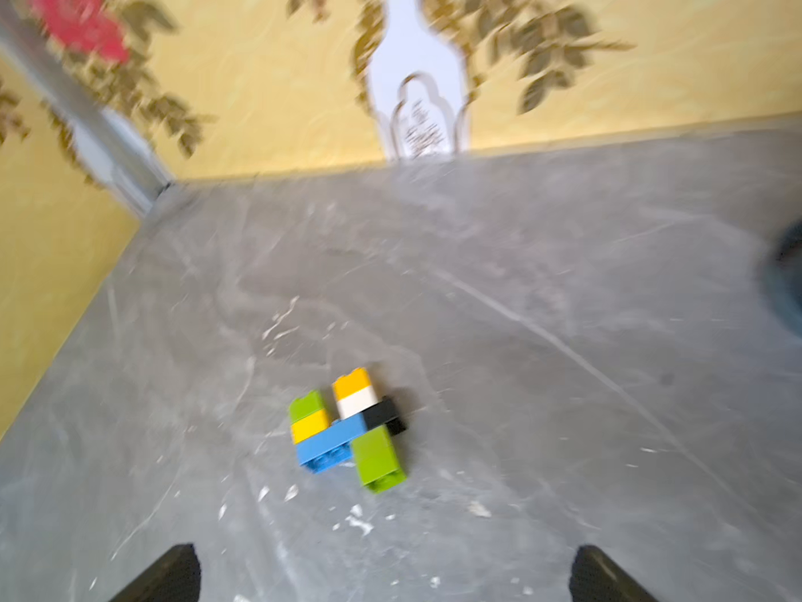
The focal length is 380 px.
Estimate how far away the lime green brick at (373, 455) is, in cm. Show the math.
Actual size ≈ 4.9 cm
Edges: (365, 434), (387, 488)
Size in the image = √((387 − 365)² + (488 − 434)²) = 58 px
Distance from the camera = focal length × actual size / size in the image = 380 × 4.9 / 58 = 32.1 cm
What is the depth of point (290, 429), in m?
0.385
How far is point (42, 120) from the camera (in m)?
0.574
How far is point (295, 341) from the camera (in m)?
0.440
